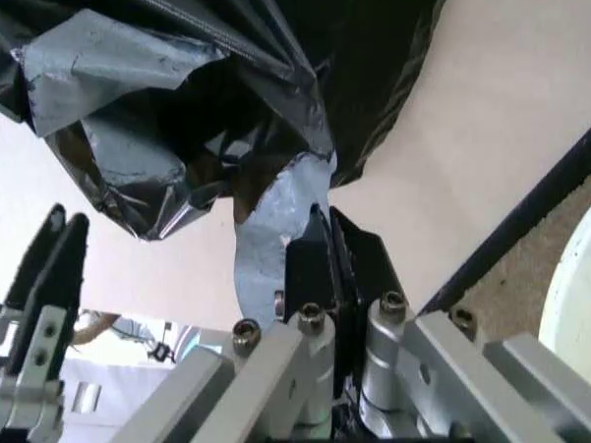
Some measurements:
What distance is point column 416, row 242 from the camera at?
0.551 m
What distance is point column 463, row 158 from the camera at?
0.445 m
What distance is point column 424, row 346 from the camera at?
0.073 m
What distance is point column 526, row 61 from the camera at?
0.363 m
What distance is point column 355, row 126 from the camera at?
0.339 m
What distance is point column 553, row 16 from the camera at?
0.334 m
